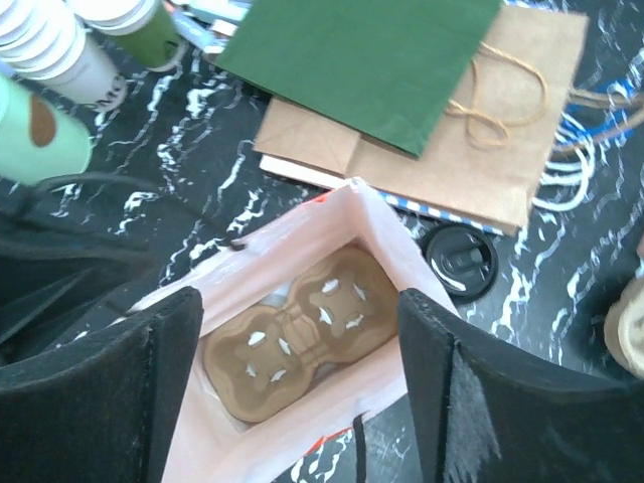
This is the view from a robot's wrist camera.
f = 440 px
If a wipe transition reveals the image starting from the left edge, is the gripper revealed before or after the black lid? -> before
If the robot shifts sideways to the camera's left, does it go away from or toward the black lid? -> away from
